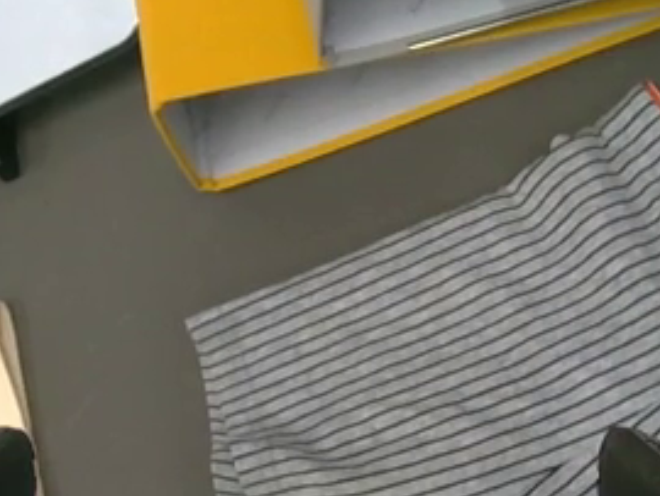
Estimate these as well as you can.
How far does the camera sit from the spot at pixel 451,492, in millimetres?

Around 353 mm.

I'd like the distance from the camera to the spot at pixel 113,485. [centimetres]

Around 40.8 cm.

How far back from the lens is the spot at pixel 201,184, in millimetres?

Around 440 mm.

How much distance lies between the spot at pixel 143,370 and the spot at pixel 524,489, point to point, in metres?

Around 0.178 m.

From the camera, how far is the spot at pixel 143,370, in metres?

Around 0.425 m.

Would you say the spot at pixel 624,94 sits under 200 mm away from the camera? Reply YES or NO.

NO.

